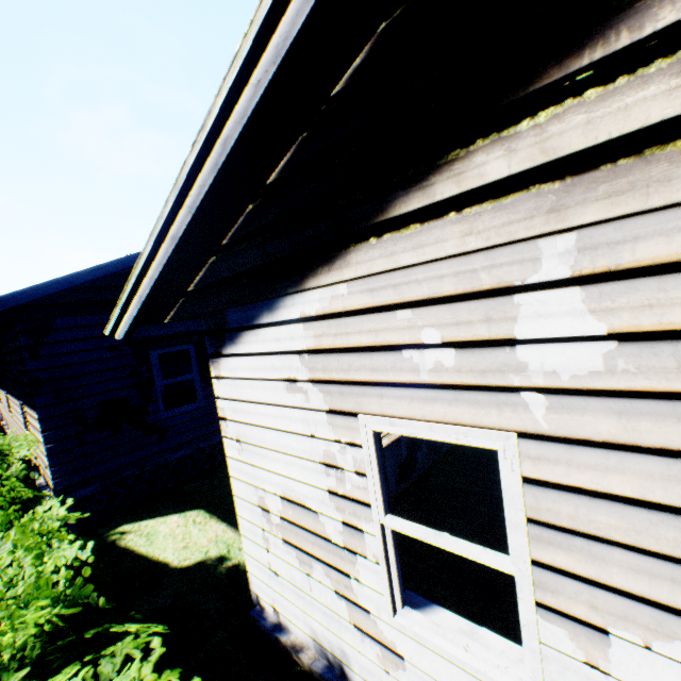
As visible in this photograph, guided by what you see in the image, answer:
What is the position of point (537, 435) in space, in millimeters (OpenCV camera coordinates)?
(963, 465, 1661)

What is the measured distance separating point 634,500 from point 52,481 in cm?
867

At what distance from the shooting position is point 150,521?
6.68 meters

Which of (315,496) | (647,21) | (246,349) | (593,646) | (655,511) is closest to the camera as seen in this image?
(647,21)

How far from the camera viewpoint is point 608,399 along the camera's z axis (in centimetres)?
145

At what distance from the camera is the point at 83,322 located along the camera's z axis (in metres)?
6.94

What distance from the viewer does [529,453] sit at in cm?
170

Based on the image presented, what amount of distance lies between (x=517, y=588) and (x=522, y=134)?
2332 mm

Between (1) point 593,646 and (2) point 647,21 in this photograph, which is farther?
(1) point 593,646

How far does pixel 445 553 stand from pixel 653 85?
490 cm

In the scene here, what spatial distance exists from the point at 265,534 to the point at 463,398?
2833mm

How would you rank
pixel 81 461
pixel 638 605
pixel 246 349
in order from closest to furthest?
pixel 638 605 < pixel 246 349 < pixel 81 461

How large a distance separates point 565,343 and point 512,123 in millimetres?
1010

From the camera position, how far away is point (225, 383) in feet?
12.0

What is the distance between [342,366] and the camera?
96.8 inches

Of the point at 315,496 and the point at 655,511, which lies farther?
the point at 315,496

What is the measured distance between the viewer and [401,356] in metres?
2.11

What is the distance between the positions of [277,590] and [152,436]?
18.2 ft

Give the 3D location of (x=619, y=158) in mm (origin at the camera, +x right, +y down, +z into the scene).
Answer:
(1073, -701, 1309)

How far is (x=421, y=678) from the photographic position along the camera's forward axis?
2430 mm

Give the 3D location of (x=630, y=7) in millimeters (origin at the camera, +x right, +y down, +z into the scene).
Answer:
(1044, -1198, 1227)

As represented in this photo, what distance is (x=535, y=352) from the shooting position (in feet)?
5.28

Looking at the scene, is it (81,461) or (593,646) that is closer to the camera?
(593,646)
